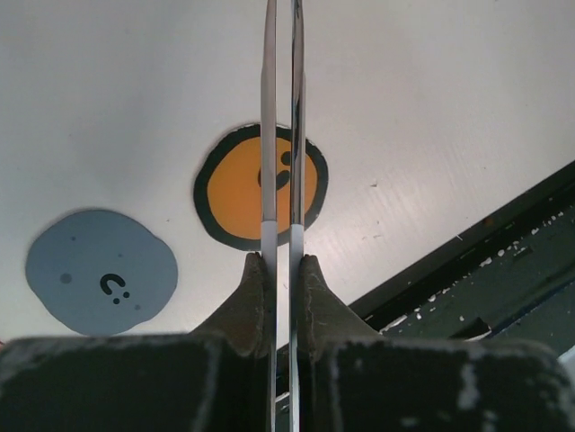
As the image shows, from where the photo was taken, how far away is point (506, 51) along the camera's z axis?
0.28 metres

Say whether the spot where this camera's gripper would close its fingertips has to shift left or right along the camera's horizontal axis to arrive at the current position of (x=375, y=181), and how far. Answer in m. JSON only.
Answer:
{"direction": "right", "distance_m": 0.062}

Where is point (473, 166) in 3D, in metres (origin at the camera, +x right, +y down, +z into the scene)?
(0.140, -0.037, 0.289)

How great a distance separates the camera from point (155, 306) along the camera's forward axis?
261mm

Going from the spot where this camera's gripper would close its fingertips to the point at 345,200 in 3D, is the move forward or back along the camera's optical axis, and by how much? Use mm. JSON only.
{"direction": "forward", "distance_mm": 125}

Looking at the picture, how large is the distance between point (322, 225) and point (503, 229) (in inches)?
5.99

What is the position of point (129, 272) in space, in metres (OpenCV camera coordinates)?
(-0.103, 0.037, 0.254)

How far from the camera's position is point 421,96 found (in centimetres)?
27.1

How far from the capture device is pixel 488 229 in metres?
0.30

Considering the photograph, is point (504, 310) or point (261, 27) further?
point (504, 310)

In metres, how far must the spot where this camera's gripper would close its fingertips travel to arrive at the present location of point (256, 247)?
0.12

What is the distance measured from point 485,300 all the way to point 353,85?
200 mm

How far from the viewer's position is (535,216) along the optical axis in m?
0.31

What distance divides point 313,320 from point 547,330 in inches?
12.99

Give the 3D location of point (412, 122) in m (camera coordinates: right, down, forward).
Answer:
(0.089, -0.066, 0.273)

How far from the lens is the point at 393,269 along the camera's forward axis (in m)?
0.29

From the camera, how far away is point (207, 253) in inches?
10.33

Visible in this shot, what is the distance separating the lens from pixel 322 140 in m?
0.26

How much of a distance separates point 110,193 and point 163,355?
0.23m

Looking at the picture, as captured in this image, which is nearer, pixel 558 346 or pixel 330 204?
pixel 330 204

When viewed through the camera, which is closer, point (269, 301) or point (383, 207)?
point (269, 301)

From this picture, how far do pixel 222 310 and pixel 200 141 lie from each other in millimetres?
176

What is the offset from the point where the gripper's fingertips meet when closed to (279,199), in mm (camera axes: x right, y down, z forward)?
(-5, -29, 113)

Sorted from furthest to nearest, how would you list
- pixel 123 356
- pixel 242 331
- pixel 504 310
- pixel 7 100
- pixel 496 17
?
pixel 504 310 > pixel 496 17 > pixel 7 100 > pixel 242 331 > pixel 123 356

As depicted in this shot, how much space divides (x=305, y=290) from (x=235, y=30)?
0.641ft

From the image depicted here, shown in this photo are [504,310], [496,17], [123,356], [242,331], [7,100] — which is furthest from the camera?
[504,310]

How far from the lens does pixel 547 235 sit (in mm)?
309
